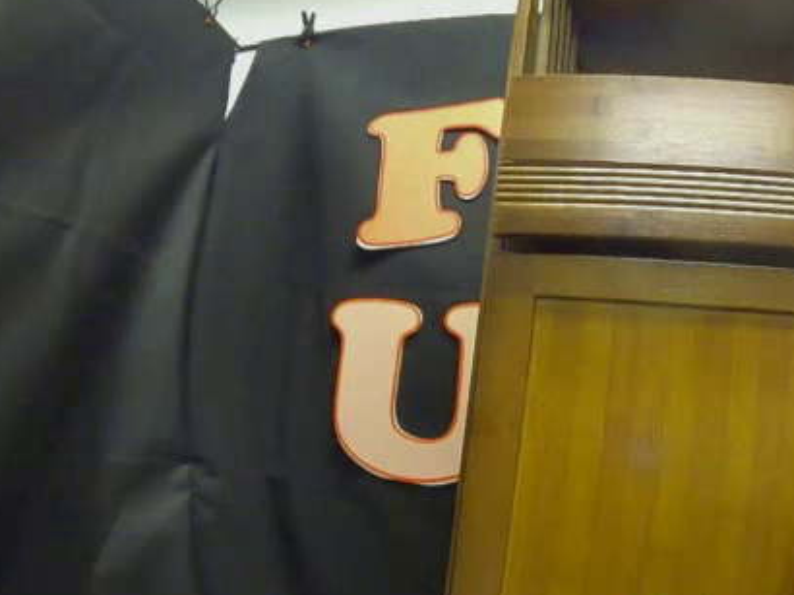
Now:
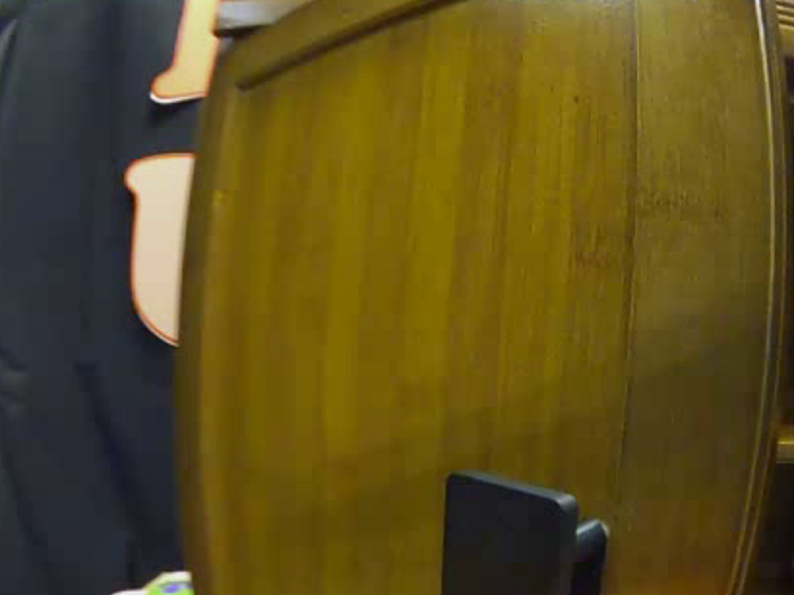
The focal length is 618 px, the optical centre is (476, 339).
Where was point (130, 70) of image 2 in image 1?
[330, 210]
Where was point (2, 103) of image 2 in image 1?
[206, 228]
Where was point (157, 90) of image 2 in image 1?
[363, 235]
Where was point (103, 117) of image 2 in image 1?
[305, 252]
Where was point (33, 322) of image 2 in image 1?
[232, 434]
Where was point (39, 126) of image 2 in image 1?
[243, 254]
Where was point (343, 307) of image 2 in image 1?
[630, 475]
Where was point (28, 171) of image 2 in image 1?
[232, 295]
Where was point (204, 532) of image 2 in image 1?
out of view
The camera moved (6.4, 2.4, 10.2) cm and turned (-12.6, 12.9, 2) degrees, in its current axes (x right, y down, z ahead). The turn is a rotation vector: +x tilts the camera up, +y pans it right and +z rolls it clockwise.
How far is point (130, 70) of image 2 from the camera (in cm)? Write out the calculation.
Match in image 1: (330, 210)
Lens distortion: too large to triangulate
Depth: about 81.5 cm
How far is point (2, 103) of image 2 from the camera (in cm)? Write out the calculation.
Match in image 1: (206, 228)
Lens distortion: too large to triangulate
Depth: about 72.9 cm
